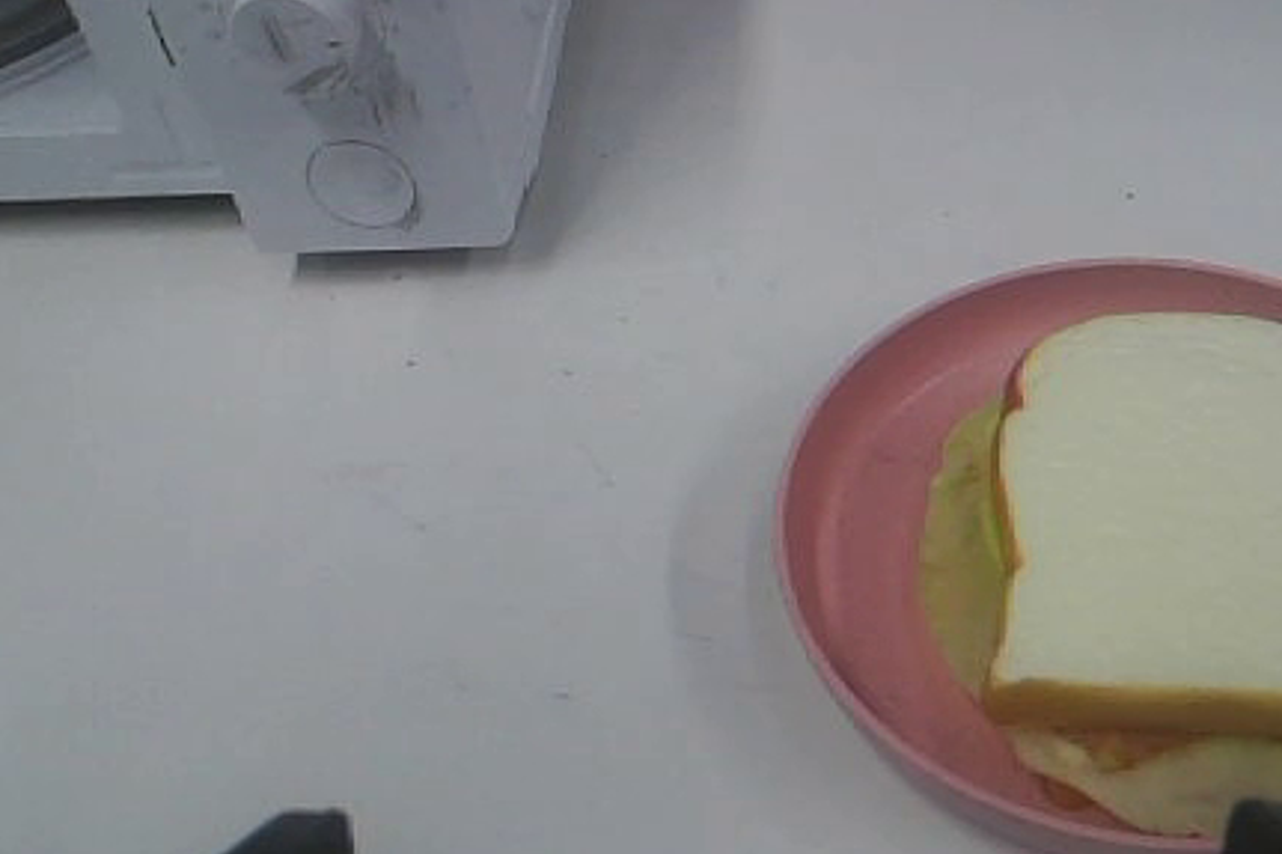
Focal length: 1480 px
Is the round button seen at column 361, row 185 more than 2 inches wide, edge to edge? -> no
